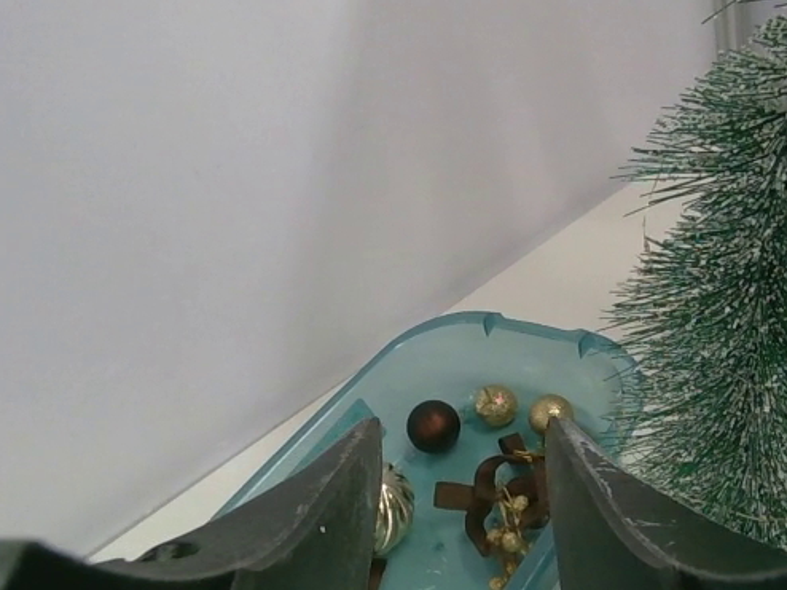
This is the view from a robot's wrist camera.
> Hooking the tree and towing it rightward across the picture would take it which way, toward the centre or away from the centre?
away from the centre
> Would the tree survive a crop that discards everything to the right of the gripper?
no
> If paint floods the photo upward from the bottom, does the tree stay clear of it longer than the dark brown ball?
yes
